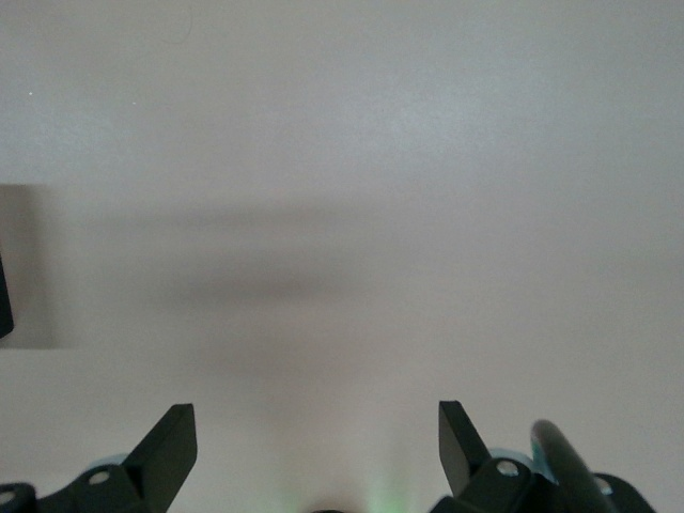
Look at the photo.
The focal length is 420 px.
Depth reading at the spot at pixel <455, 34> in centimeters?
52.4 centimeters
What's the z-distance of the spot at pixel <639, 151> from the camera in centimeters?
55.0 centimeters
Which of the spot at pixel <345, 361> or the spot at pixel <423, 89> is the shorter distance from the camera?
The spot at pixel <423, 89>
What's the depth to the spot at pixel <73, 260> in centimeters?
61.0 centimeters
Guess how far the spot at pixel <258, 488> is from the lens. In centimeters, please.
69.7 centimeters
How far would I have to move to get from the spot at pixel <345, 361> to the spot at pixel <511, 448> in a straight line in centimeters?
30.7 centimeters
i need the depth for the spot at pixel <511, 448>
In centimeters, please.
66.3 centimeters
